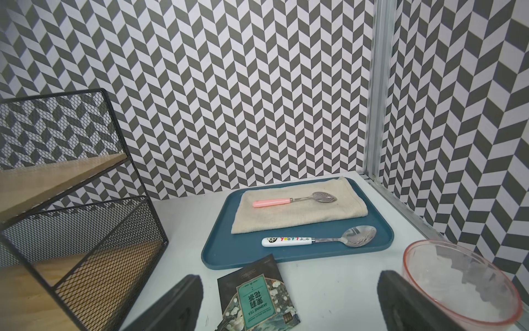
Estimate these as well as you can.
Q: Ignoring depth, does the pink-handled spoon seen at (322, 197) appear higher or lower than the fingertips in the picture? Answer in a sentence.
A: In the picture, the pink-handled spoon seen at (322, 197) appears higher than the fingertips.
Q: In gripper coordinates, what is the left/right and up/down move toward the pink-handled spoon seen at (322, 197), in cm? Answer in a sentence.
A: You'd move 10.4 centimeters right and 14.6 centimeters down.
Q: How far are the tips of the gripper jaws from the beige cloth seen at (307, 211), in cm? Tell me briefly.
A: 28.9 centimeters away.
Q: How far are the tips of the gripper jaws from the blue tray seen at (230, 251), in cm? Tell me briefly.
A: 25.3 centimeters away.
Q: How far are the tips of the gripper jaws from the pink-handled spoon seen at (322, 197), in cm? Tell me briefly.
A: 33.8 centimeters away.
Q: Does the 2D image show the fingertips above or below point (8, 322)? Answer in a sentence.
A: The fingertips appear above point (8, 322) in the 2D image.
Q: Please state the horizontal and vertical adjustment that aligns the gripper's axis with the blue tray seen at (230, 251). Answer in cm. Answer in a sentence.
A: You'd move 8.0 centimeters left and 17.3 centimeters down.
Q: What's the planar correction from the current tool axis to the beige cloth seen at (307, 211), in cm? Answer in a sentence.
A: It's 6.4 centimeters right and 14.9 centimeters down.
